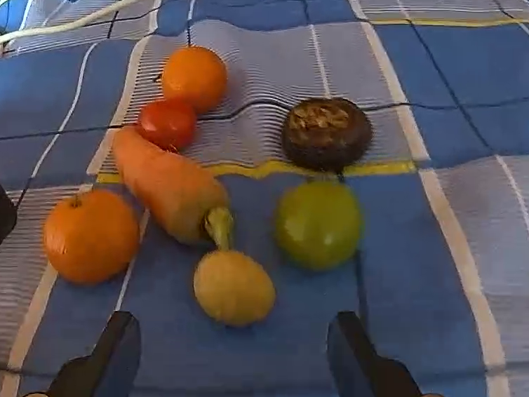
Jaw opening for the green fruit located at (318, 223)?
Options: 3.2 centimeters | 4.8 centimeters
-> 3.2 centimeters
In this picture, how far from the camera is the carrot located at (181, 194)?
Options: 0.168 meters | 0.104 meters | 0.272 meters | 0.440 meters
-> 0.168 meters
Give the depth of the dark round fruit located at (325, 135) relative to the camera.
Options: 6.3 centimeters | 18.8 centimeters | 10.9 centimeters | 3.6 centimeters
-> 18.8 centimeters
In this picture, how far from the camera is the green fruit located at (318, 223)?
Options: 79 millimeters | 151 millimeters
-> 151 millimeters
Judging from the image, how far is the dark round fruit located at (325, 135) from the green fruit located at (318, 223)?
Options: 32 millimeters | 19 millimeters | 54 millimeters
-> 54 millimeters
